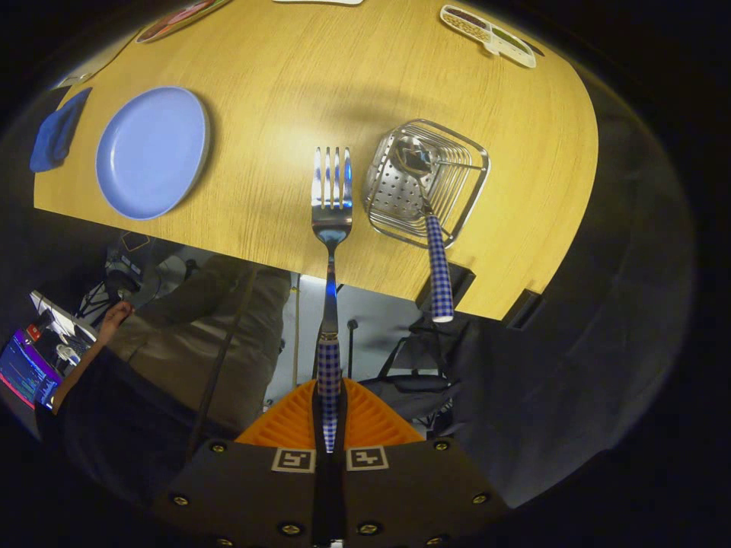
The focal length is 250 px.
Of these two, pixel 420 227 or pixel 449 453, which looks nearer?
pixel 449 453

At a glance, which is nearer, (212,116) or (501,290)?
(212,116)

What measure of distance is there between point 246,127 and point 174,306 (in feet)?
1.421

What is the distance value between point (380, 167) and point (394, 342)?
52.65 inches

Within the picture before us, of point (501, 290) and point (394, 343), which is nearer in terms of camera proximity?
point (501, 290)

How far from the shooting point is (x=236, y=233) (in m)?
0.273

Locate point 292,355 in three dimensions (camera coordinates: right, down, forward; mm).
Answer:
(-394, 512, 1259)

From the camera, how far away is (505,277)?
338 mm

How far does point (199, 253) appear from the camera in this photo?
0.992m

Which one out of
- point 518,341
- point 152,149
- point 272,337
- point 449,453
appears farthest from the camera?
point 518,341

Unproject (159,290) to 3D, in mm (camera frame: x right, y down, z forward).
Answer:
(-1181, 97, 1082)

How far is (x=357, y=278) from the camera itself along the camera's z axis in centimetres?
32.0

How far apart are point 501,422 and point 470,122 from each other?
1.003m

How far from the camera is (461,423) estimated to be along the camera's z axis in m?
0.788

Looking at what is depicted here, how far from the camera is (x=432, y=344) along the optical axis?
133.6 cm

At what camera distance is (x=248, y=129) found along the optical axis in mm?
211

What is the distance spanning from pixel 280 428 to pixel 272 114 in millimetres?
309

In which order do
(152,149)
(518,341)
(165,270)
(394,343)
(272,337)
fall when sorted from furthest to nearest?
(394,343)
(165,270)
(518,341)
(272,337)
(152,149)

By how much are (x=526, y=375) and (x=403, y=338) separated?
77.9 cm

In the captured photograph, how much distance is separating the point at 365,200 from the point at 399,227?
51 mm

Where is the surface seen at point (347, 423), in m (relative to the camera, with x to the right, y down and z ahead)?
(-0.005, 0.071, 0.086)

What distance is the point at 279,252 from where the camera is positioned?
11.46 inches

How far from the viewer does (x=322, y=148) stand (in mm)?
233
